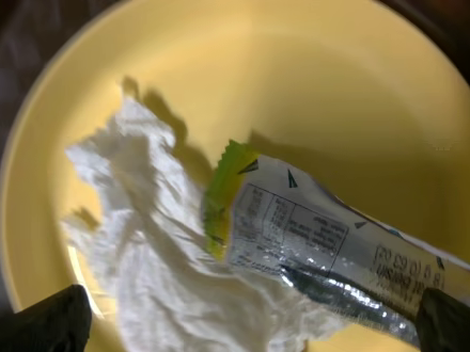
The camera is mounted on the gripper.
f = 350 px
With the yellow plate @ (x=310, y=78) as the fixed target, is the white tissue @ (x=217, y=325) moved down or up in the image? up
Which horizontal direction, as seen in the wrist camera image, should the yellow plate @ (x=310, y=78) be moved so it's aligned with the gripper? left
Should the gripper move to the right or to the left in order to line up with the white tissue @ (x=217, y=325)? left
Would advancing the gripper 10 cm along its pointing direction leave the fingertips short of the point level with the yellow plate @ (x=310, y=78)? nope
